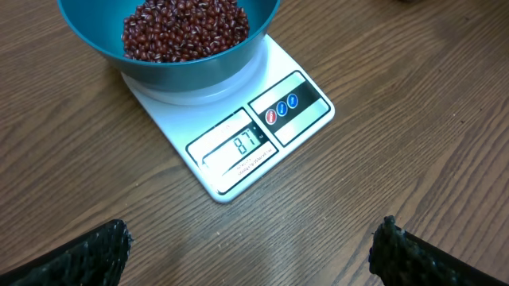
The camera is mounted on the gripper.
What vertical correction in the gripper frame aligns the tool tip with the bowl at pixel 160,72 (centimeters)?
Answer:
4 cm up.
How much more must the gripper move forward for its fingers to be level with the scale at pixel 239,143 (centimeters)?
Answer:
14 cm.
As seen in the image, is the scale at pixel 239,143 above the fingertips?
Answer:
Yes.
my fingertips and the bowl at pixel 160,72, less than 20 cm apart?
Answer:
Yes.
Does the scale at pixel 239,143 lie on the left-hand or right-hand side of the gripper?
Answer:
Left.
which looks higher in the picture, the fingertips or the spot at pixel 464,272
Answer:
The fingertips.
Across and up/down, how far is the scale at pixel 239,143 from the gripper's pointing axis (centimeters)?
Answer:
1 cm left, then 3 cm down.
